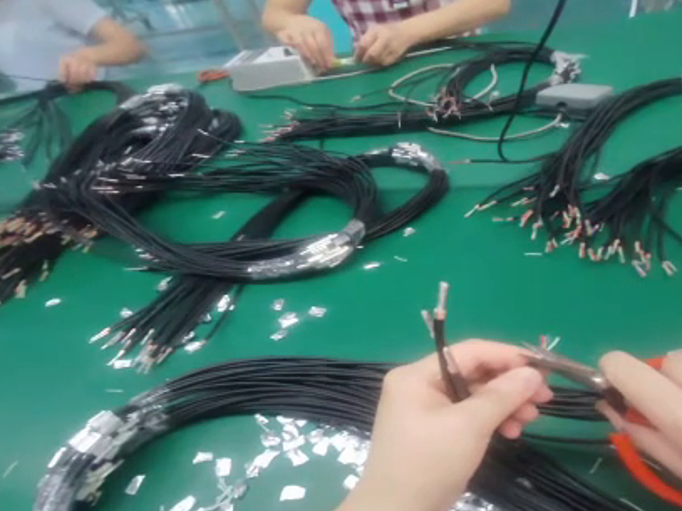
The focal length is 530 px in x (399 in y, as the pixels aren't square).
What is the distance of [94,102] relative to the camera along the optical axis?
4.016ft

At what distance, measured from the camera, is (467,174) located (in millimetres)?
622

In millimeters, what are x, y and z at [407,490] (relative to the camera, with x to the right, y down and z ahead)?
(27, 126, 200)

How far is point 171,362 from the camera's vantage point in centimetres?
49.1

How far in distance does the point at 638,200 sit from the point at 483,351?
14.11 inches

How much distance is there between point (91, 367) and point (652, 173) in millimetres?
598

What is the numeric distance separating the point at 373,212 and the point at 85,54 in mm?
1150

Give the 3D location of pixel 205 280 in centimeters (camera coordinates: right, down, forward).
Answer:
(-13.9, 3.7, 57.7)

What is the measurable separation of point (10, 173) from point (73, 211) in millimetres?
398

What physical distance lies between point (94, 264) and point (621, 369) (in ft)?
1.996

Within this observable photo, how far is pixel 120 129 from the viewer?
96.3 cm

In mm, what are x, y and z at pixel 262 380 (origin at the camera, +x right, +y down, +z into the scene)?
(-60, 132, 418)

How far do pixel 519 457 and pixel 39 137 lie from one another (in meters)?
1.113

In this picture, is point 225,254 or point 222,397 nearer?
point 222,397

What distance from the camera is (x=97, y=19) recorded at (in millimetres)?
1444

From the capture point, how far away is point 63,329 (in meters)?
0.585

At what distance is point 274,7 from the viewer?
1.131 meters

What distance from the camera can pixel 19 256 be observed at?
2.273 ft

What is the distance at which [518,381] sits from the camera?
0.226 m
